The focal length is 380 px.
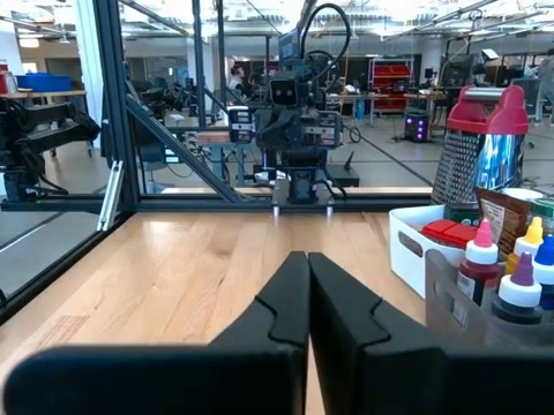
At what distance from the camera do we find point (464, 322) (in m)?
0.32

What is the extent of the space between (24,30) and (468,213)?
5.54m

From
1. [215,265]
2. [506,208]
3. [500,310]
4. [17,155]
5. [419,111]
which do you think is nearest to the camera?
[500,310]

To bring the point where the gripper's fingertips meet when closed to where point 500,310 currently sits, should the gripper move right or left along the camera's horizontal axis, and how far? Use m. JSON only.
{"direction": "right", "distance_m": 0.169}

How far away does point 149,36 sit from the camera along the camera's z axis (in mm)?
4167

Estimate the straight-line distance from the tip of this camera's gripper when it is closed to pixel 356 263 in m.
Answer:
0.46

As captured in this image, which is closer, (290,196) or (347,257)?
(347,257)

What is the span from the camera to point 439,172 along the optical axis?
681mm

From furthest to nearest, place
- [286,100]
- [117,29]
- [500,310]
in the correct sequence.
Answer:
[117,29] > [286,100] > [500,310]

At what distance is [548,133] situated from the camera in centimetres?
491.8

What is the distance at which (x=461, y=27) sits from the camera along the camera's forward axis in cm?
459.7

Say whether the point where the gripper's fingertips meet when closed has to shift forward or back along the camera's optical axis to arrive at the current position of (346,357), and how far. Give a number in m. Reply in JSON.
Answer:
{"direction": "back", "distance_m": 0.041}

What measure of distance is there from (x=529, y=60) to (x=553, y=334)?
543.8 cm

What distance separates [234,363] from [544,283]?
0.36 meters

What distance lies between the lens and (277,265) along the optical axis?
21.49 inches

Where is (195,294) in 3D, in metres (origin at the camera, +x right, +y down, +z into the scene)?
(-0.103, 0.110, 0.472)

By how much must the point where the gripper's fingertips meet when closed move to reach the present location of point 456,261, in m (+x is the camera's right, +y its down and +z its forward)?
(0.180, 0.039, 0.287)

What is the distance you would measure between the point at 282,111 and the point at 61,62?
5.10 m

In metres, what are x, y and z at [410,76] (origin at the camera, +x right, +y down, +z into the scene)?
(1.726, -1.698, 4.845)

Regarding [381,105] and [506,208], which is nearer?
[506,208]

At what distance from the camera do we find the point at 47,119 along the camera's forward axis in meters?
0.82

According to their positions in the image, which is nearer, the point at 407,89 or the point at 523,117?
the point at 523,117

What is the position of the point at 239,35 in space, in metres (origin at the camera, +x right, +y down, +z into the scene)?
(-0.428, -1.965, 4.241)

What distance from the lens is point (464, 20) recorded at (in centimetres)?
456.8

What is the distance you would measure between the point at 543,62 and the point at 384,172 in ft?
8.24

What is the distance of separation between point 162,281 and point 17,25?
5.36m

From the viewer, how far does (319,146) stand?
0.59 m
